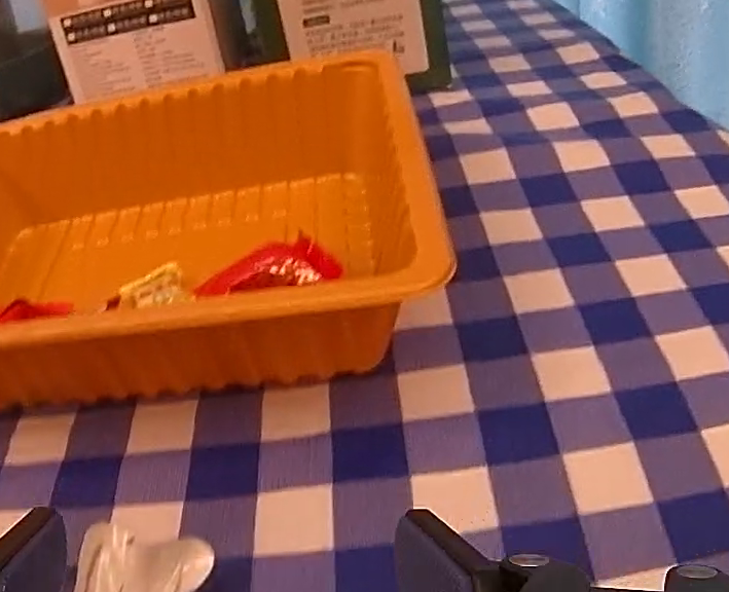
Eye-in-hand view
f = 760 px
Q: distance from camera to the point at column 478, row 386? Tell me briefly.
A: It's roughly 0.305m from the lens.
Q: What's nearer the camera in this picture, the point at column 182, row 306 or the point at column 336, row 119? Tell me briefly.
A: The point at column 182, row 306 is closer to the camera.
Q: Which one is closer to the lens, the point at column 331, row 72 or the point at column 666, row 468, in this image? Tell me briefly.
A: It looks like the point at column 666, row 468 is nearer.
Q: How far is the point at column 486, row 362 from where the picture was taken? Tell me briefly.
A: Depth: 0.314m.
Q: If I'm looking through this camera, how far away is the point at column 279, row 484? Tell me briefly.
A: It's about 0.277m away.
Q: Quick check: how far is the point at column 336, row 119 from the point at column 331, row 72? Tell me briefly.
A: 0.027m
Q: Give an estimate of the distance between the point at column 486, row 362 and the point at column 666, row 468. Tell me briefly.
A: Estimated: 0.088m.
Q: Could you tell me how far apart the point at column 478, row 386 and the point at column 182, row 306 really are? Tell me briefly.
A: Around 0.121m, point to point.
